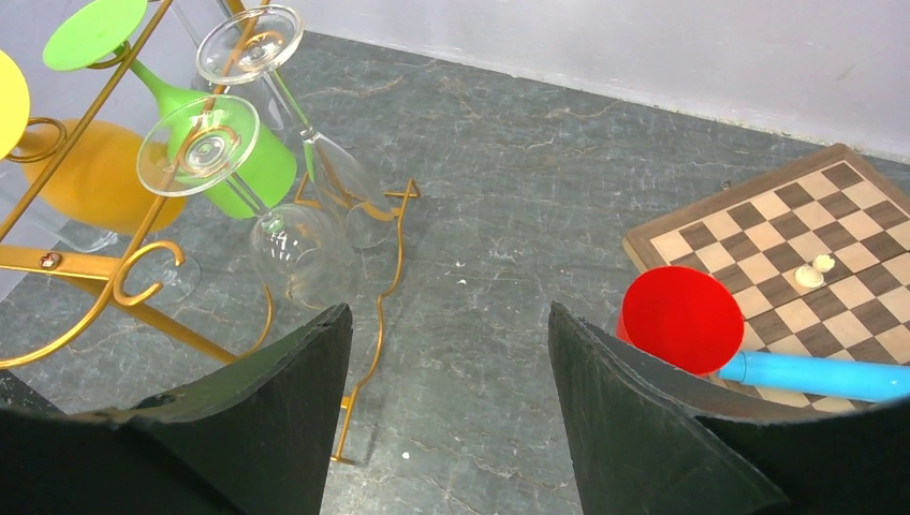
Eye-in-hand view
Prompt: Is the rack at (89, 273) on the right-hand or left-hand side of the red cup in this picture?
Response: Left

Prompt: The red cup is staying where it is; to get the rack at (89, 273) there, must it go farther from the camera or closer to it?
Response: Farther

